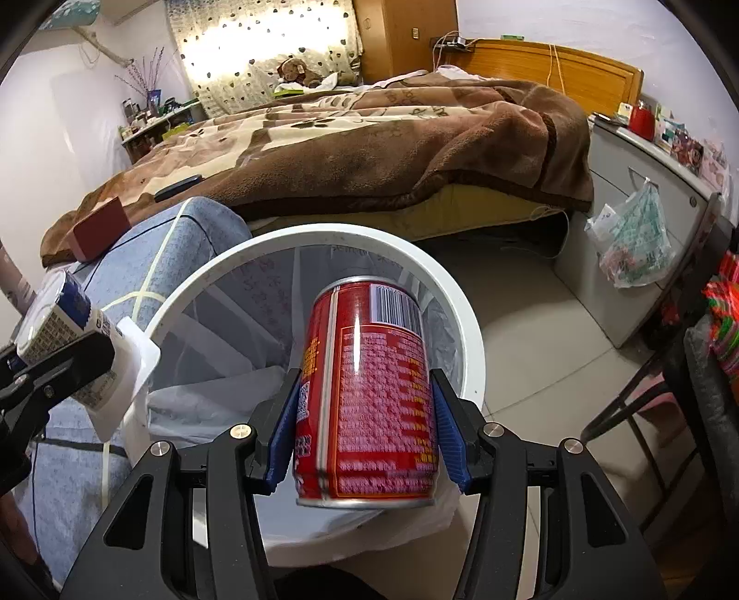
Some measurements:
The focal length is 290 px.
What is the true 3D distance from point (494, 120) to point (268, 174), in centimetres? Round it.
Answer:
52 centimetres
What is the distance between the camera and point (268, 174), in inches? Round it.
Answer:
Roughly 19 inches from the viewpoint.
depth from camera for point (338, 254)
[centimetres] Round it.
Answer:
Close to 23 centimetres.
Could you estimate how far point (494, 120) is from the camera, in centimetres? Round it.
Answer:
50 centimetres from the camera.
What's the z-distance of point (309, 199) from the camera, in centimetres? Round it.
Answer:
It's 52 centimetres away.
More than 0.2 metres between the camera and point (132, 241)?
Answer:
Yes.
